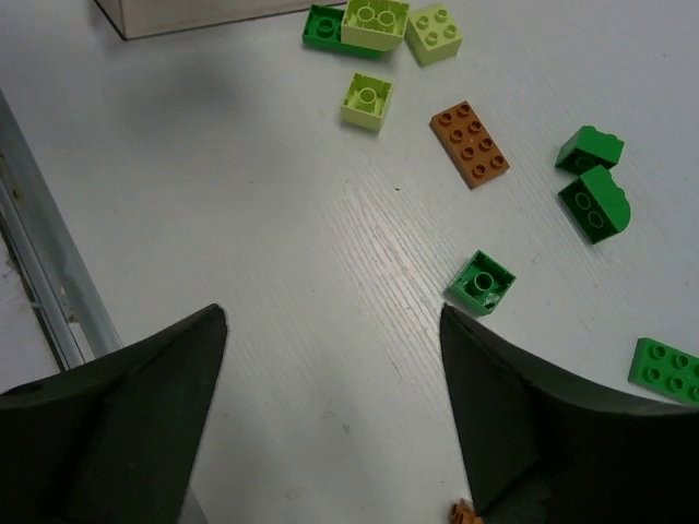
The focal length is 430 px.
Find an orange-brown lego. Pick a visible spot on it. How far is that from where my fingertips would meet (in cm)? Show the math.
Where the fingertips would meet: pixel (331, 316), depth: about 14.9 cm
Orange-brown lego: pixel (464, 137), depth: about 32.3 cm
Ahead = object depth - fingertip depth = 32.3 - 14.9 = 17.4 cm
Right of the fingertips: about 9.3 cm
Down from the fingertips: about -11.6 cm
Distance = sqrt(ahead^2 + right^2 + down^2) = sqrt(17.4^2 + 9.3^2 + (-11.6)^2) = 22.9 cm
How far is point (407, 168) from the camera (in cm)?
32.7
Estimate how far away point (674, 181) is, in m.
0.328
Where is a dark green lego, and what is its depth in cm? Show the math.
Pixel: (595, 202)
Edge pixels: (579, 178), (618, 233)
Size in pixels = sqrt((618 - 579)^2 + (233 - 178)^2) = 67 px
Physical size: about 4.6 cm
Distance = focal length * physical size / size in pixels = 430 * 4.6 / 67 = 29.5 cm
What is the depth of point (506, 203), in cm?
32.2
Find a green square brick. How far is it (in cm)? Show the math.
Pixel: (661, 368)
Edge pixels: (660, 393), (677, 350)
Size in pixels = sqrt((677 - 660)^2 + (393 - 350)^2) = 46 px
Physical size: about 3.3 cm
Distance = focal length * physical size / size in pixels = 430 * 3.3 / 46 = 30.8 cm
